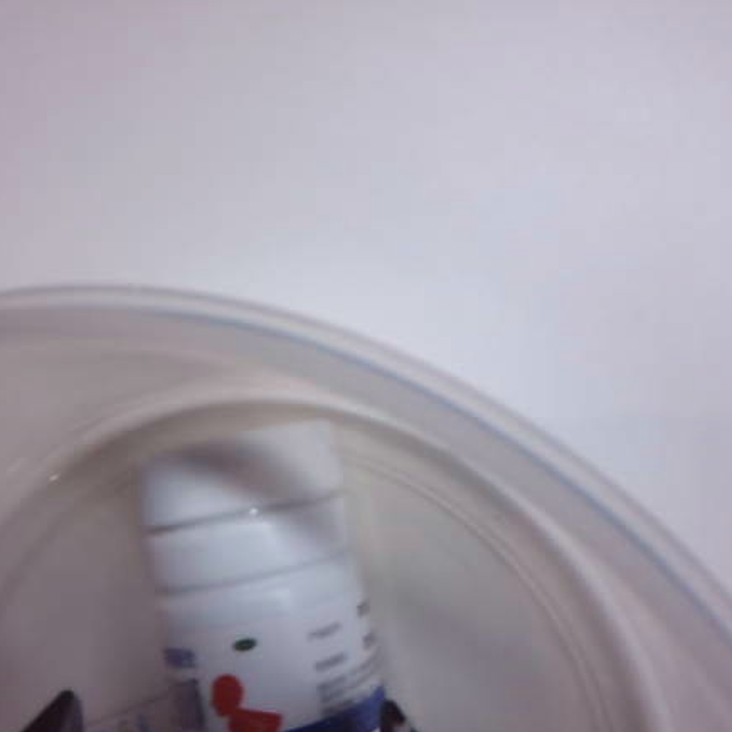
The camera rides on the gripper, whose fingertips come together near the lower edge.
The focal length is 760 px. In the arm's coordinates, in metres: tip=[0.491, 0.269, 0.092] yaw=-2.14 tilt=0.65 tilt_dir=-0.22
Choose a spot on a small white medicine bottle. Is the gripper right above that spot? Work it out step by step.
Small white medicine bottle: pixel (253, 623)
Where the gripper would land: (241, 686)
Offset right in the image ≈ 0.002 m
Offset up in the image ≈ 0.008 m
Image right, in the arm's axes = (cos(yaw), sin(yaw)) = (cos(-2.14), sin(-2.14)) = (-0.539, -0.842)
Image up, in the arm's axes = (-sin(yaw), cos(yaw)) = (0.842, -0.539)
Move = offset right × image right + offset up × image up = 0.002 × (-0.539, -0.842) + 0.008 × (0.842, -0.539) = (0.006, -0.006) m
New position = tip + move = (0.491, 0.269) + (0.006, -0.006) = (0.497, 0.263) m
Length of the move = √(0.006² + (-0.006)²) = 0.008 m
Lined up (within 0.02 m)? 0.008 < 0.02, so yes
